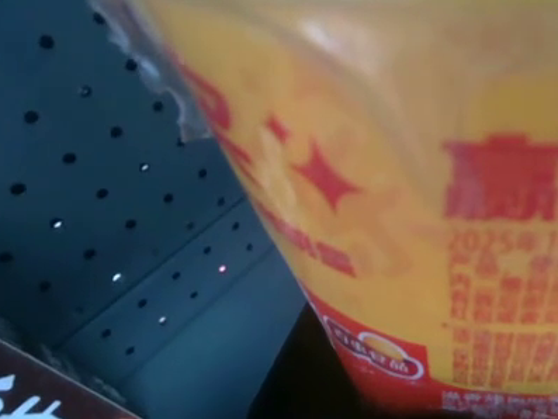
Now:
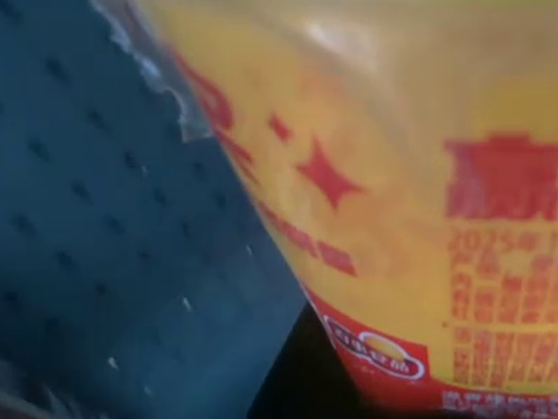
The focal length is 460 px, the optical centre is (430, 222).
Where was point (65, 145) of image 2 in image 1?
[56, 117]
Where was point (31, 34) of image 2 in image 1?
[24, 12]
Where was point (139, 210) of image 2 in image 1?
[126, 181]
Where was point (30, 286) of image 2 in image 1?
[24, 249]
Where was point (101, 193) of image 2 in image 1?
[90, 163]
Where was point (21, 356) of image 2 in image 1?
[16, 317]
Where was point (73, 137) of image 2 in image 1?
[64, 109]
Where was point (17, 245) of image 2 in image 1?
[12, 210]
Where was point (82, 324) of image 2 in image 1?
[73, 288]
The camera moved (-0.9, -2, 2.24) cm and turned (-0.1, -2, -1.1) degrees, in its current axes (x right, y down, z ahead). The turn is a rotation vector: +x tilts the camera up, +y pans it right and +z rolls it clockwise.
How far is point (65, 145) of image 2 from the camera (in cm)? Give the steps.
Same point in image 1: (56, 117)
Lens distortion: too large to triangulate
Depth by eye ≈ 19.8 cm
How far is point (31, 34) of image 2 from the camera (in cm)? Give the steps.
Same point in image 1: (24, 12)
Lens distortion: too large to triangulate
Depth by eye ≈ 17.6 cm
